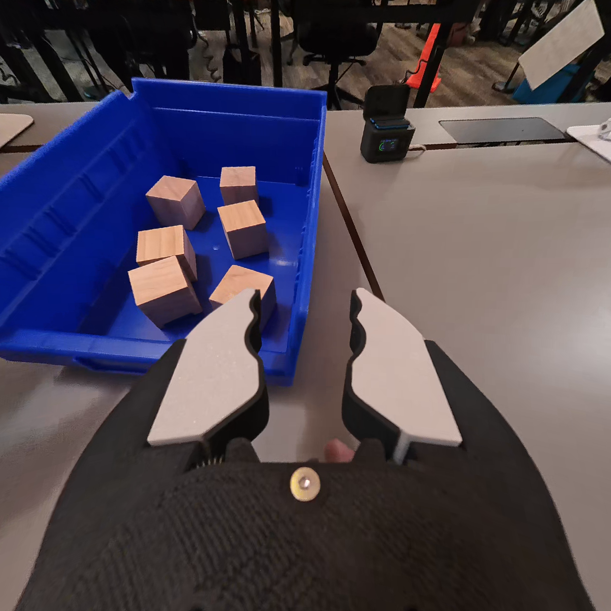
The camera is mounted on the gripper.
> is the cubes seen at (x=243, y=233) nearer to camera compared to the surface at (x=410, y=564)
no
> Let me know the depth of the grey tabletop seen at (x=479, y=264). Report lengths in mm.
315 millimetres
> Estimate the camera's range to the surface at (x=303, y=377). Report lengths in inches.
8.4 inches
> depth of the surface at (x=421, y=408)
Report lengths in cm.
6.9 centimetres
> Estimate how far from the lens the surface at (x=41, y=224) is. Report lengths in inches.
7.6 inches
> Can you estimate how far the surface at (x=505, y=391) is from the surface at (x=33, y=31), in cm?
206.8 centimetres
